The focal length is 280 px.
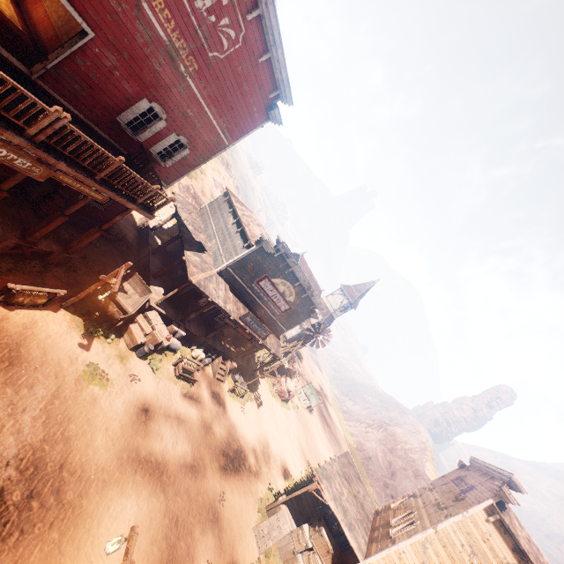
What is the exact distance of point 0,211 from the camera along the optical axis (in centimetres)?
988

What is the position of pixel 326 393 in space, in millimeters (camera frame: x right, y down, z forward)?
(9518, 23842, 60312)

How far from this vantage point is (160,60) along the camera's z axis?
32.3 feet

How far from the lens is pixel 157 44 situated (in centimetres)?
938

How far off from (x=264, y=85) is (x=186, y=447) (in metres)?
17.3

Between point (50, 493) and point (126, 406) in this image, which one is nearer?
point (50, 493)

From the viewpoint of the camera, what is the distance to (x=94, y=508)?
27.9 ft

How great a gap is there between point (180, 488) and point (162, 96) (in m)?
15.9

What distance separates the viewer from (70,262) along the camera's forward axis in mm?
13047

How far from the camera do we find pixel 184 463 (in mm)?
12789

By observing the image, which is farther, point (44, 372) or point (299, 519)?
point (299, 519)

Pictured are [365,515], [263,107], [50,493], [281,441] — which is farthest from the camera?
[281,441]

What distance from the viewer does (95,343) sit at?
11.9m

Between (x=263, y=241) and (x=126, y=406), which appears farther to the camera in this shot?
(x=263, y=241)

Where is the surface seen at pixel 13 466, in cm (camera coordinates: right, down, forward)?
(-699, 481, 734)

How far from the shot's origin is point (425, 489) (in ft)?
68.7

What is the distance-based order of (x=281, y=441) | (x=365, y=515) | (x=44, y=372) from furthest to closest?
(x=281, y=441)
(x=365, y=515)
(x=44, y=372)

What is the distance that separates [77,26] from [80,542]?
647 inches

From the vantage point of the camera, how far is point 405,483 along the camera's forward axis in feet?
163

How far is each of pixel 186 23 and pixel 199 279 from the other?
34.9 ft

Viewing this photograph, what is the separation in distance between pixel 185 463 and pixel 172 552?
124 inches

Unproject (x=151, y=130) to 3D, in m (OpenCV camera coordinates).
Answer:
(-5.55, -6.41, 11.95)

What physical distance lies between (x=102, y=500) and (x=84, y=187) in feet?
32.4
